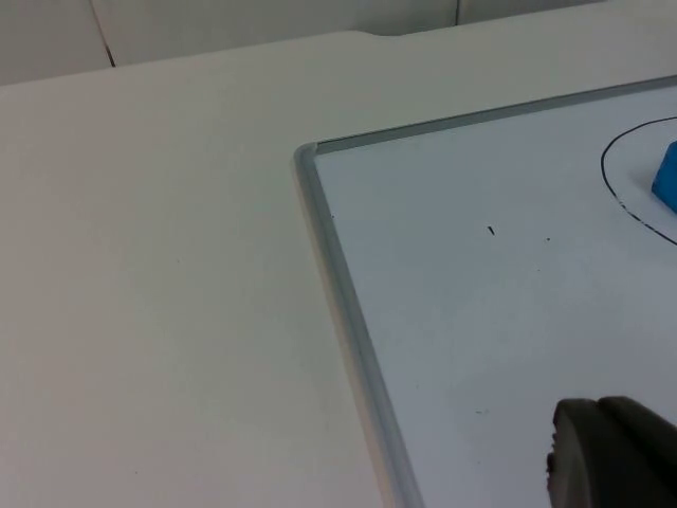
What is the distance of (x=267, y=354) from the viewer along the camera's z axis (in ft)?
1.504

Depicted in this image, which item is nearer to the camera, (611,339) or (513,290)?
(611,339)

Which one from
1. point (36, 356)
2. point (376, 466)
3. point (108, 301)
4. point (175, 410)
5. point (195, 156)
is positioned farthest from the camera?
point (195, 156)

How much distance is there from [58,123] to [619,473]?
66.6cm

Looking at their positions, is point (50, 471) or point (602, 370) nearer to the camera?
point (50, 471)

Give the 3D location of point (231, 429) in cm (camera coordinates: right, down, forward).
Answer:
(-7.2, 10.6, 42.2)

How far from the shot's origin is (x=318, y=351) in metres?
0.457

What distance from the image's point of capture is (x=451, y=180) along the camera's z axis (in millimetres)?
565

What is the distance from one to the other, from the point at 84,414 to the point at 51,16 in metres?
0.452

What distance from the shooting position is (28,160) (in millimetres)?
613

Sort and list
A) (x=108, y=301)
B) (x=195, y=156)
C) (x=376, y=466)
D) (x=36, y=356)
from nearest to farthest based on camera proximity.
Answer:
(x=376, y=466) < (x=36, y=356) < (x=108, y=301) < (x=195, y=156)

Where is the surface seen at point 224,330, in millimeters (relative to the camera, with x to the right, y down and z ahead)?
(-86, 48, 474)

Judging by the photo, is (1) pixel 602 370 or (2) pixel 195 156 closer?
(1) pixel 602 370

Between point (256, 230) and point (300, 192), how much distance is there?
0.057 meters

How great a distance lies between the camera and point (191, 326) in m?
0.477

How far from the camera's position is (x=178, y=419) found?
42.8 centimetres

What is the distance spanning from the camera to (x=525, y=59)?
0.681 meters

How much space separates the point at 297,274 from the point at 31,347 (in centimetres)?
19.9

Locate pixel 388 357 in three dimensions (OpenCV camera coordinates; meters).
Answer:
(0.032, 0.064, 0.451)

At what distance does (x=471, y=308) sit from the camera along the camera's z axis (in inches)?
18.68

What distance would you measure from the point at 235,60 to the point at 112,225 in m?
0.259

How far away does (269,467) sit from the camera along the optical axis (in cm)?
40.4

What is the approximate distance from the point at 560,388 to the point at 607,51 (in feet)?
1.375
